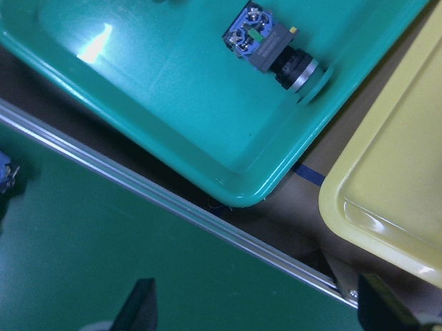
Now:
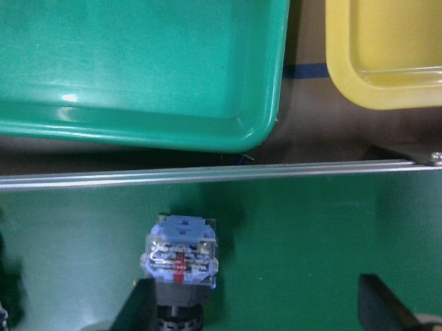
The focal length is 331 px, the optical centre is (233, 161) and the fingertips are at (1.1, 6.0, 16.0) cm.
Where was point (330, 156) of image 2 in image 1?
[286, 239]
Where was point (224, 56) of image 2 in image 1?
[256, 128]
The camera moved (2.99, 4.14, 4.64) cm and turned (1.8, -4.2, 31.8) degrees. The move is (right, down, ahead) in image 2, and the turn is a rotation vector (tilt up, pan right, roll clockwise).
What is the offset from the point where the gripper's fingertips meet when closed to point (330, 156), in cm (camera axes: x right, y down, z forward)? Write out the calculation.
In image 1: (286, 239)
Lens distortion: small
Corrected for the turn = (286, 239) rotated by (-1.8, 4.2, -31.8) degrees = (348, 204)
Shift in y = 204 − 156 = 48 px
Pixels from centre = 204 − 161 = 43 px
Depth = (focal length × move down − pixels from centre × move ahead) / shift = (331 × 4.14 − 43 × 4.64) / 48 = (1370.34 − 199.52) / 48 = 1170.82 / 48 = 24.4 cm
Right of the camera = (x − centre x) × depth / focal length = (330 − 233) × 24.4 / 331 = 7.2 cm
Down from the camera = (y − centre y) × depth / focal length = (156 − 161) × 24.4 / 331 = -0.4 cm
Offset = (right, down, depth) − fingertips = (7.2, -0.4, 24.4) − (1.1, 6.0, 16.0) = (6.1, -6.4, 8.4) cm
If I closed now, would that point be between the fingertips? no
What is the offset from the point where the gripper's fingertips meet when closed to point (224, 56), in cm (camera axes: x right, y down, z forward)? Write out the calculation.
In image 1: (256, 128)
Lens distortion: small
Corrected for the turn = (256, 128) rotated by (-1.8, 4.2, -31.8) degrees = (261, 124)
Shift in y = 124 − 56 = 68 px
Pixels from centre = 124 − 161 = -37 px
Depth = (focal length × move down − pixels from centre × move ahead) / shift = (331 × 4.14 − (-37) × 4.64) / 68 = (1370.34 − (-171.68)) / 68 = 1542.02 / 68 = 22.7 cm
Right of the camera = (x − centre x) × depth / focal length = (224 − 233) × 22.7 / 331 = -0.6 cm
Down from the camera = (y − centre y) × depth / focal length = (56 − 161) × 22.7 / 331 = -7.2 cm
Offset = (right, down, depth) − fingertips = (-0.6, -7.2, 22.7) − (1.1, 6.0, 16.0) = (-1.7, -13.2, 6.7) cm
If I closed now, would that point be between the fingertips? no
